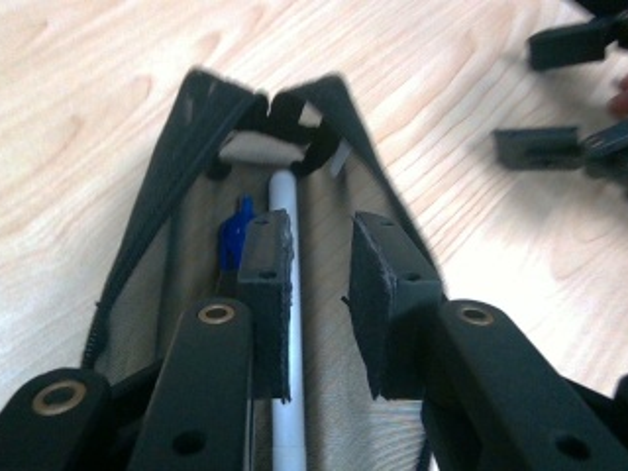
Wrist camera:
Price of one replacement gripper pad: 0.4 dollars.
Query: How much distance separates the camera from the blue pen at 234,230? [millimeters]
Result: 193
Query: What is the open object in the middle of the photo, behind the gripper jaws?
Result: It looks like an open pouch or pencil case.
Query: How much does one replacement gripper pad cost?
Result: One replacement gripper pad costs 0.4 dollars.
Query: distance camera the white pen at 281,191
[millimeters]
Result: 198
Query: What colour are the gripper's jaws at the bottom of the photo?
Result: The gripper's jaws are black.
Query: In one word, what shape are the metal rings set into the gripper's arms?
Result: Round
